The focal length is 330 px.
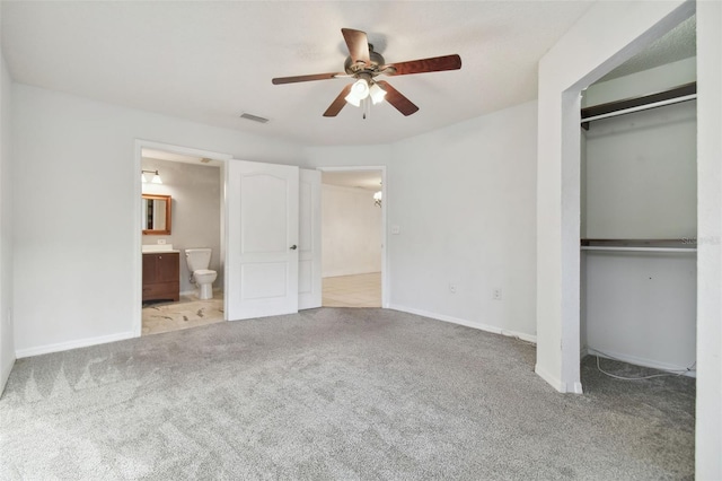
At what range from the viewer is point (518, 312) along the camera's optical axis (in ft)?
11.0

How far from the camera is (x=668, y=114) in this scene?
2482mm

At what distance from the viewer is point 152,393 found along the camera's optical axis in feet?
6.98

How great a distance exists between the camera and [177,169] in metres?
5.71

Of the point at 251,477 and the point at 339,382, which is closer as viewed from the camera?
the point at 251,477

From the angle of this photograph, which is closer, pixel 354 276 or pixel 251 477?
pixel 251 477

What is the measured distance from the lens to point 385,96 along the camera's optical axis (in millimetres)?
2389

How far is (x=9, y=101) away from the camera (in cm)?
265

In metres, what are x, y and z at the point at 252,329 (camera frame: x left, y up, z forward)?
(1.20, -0.98, 3.64)

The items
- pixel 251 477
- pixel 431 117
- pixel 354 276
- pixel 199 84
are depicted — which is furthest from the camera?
pixel 354 276

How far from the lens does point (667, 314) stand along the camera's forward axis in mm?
2506

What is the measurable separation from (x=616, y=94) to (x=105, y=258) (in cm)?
482

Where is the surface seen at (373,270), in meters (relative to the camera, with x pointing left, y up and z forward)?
(-0.36, -0.83, 9.16)

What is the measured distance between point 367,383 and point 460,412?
655 millimetres

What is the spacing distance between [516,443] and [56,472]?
6.80ft

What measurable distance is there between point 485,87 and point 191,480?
3.33 m

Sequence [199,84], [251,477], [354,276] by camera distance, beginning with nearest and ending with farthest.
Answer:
[251,477] → [199,84] → [354,276]

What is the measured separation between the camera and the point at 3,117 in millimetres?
2398

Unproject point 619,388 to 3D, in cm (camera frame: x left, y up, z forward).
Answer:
(-173, -99, 220)

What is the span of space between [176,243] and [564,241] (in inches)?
228

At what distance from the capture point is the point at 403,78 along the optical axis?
2703mm

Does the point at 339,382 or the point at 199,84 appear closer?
the point at 339,382

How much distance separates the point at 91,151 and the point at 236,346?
2.31 m
